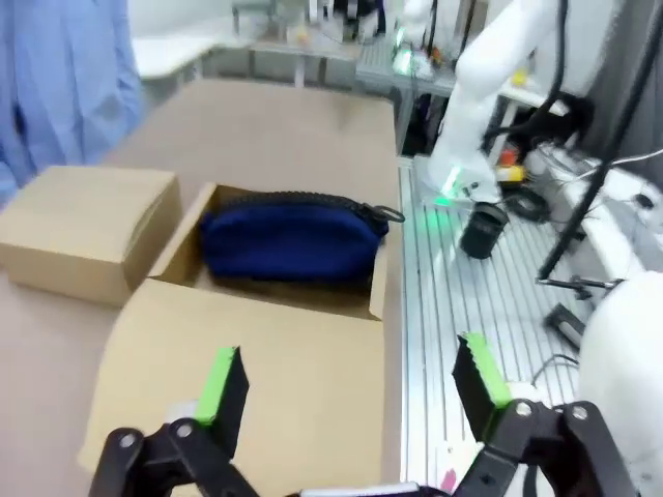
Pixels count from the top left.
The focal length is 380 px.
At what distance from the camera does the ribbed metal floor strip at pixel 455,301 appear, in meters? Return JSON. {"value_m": 0.683}
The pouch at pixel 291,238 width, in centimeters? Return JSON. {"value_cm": 11.0}
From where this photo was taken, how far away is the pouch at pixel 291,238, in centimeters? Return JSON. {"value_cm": 42.5}
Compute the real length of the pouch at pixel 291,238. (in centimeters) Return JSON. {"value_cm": 21.7}
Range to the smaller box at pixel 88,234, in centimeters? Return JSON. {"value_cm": 37.4}
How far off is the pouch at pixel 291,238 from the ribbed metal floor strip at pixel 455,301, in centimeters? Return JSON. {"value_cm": 39.6}
